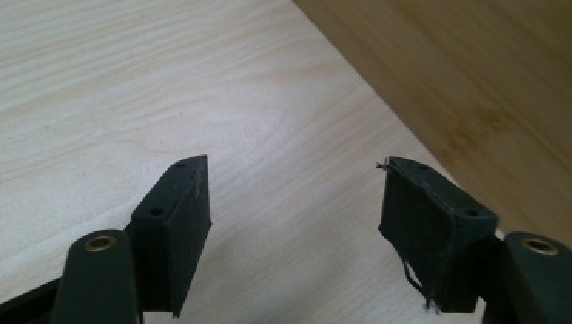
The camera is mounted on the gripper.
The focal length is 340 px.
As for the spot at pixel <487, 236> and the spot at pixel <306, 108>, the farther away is the spot at pixel <306, 108>.
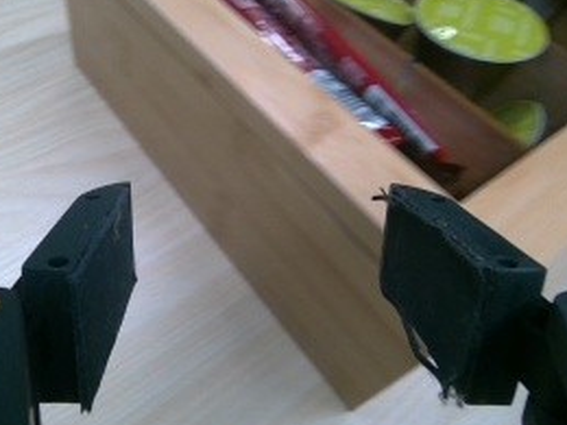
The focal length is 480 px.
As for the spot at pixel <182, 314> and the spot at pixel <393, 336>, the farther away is the spot at pixel <182, 314>.
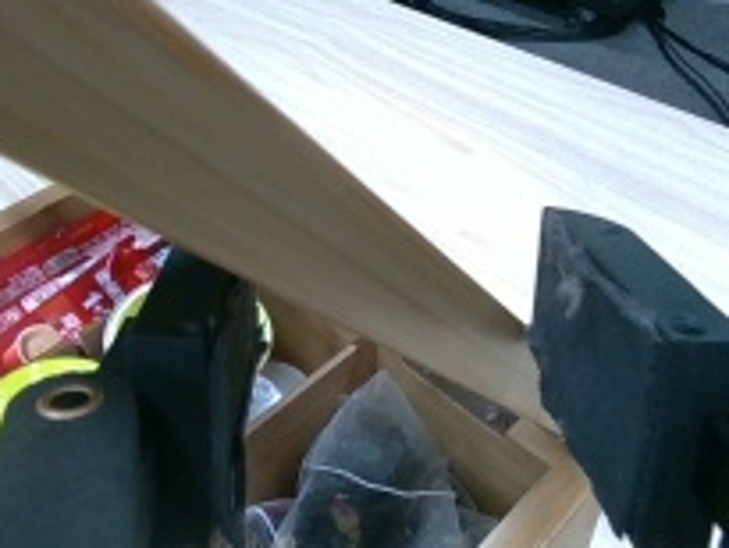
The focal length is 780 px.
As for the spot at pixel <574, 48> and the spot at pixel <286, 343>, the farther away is the spot at pixel <574, 48>.
